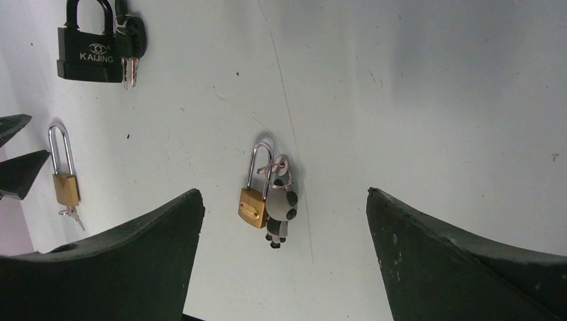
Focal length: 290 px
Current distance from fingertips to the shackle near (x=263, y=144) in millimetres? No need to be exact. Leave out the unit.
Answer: 97
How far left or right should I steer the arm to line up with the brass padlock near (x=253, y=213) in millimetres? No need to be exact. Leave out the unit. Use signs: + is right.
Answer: -27
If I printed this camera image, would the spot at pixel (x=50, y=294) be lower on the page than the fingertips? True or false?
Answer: true
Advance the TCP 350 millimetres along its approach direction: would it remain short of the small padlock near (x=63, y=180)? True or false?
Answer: false
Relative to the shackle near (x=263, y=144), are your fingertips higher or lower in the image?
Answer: lower
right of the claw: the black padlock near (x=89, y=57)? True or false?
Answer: false
